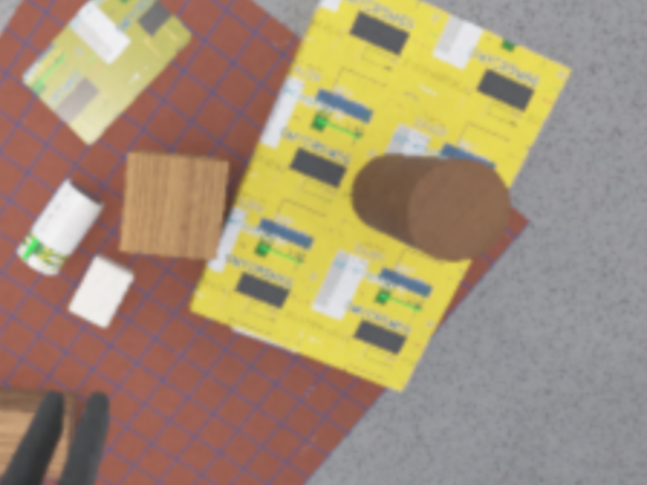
Query: Tell me: the book located at (313, 157) or the block located at (174, 203), which is nearer the camera?
Result: The block
Query: Find the distance between pixel (313, 347) and the camera.
Result: 13.2 in
Query: closer one? the cylinder located at (434, 203) / pixel (218, 391)
Result: The cylinder located at (434, 203)
Query: distance from camera to pixel (368, 47)?
Result: 12.1 in
Query: Between the card located at (108, 56) and the block located at (174, 203), what's the distance?
Result: 3.9 in
Query: What's the distance to the card located at (108, 56) from the camera position?
Result: 11.0 in
Query: Measure the book located at (313, 157) to the battery located at (62, 226), straight line.
Result: 5.8 in
Query: Is the separation between the battery located at (62, 226) and the camera under 7.7 in?
Result: No
